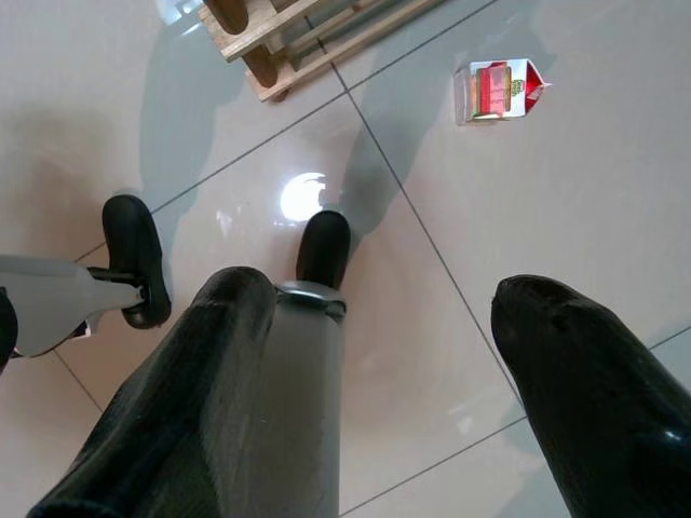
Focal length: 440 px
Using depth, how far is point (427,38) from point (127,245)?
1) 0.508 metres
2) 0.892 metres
1)
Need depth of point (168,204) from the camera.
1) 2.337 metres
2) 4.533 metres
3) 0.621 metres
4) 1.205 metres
3)
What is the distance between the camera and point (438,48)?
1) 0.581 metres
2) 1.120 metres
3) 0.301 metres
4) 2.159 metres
1)
